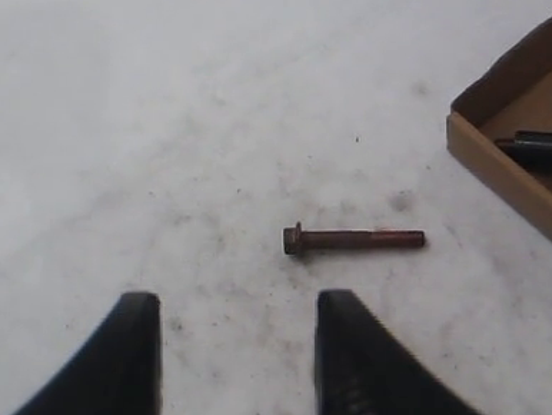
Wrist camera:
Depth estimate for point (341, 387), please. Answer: 10.2 cm
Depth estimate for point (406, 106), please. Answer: 41.5 cm
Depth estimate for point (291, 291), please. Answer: 37.9 cm
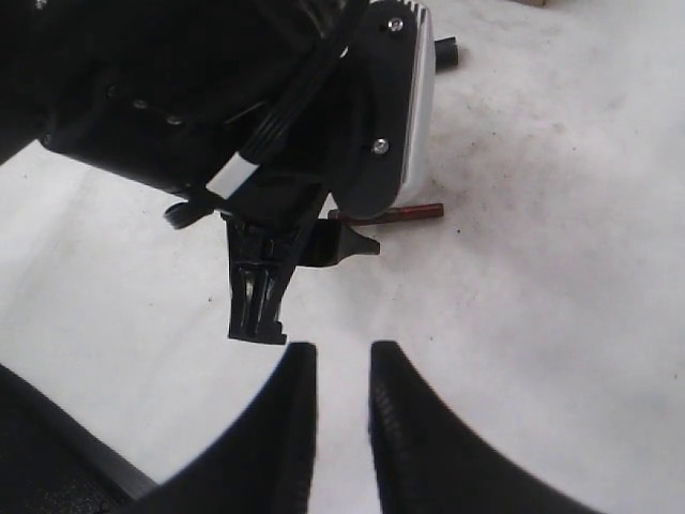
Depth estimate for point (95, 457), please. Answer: 36.5 cm
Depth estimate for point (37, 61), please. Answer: 13.8 cm
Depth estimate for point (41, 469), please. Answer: 36.7 cm
